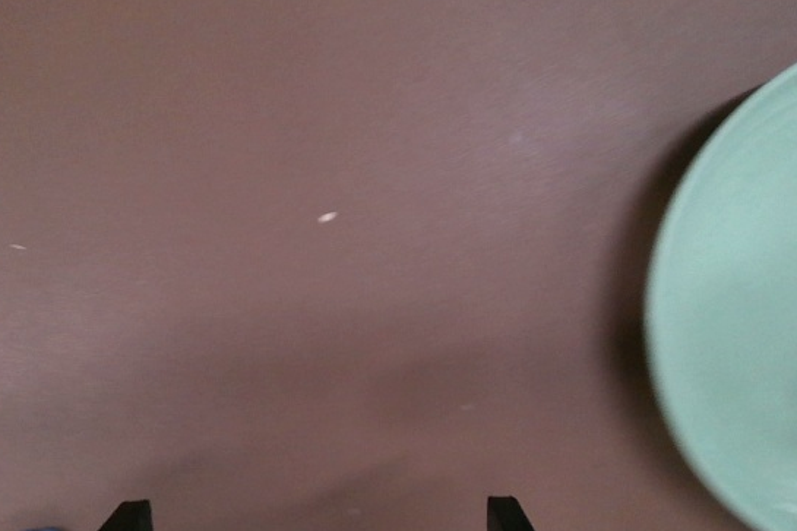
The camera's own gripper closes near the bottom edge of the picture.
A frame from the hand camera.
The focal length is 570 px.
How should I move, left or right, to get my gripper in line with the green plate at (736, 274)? right
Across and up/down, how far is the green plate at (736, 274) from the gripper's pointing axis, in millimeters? right 160 mm and up 64 mm
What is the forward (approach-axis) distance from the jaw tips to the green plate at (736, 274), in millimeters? 63 mm
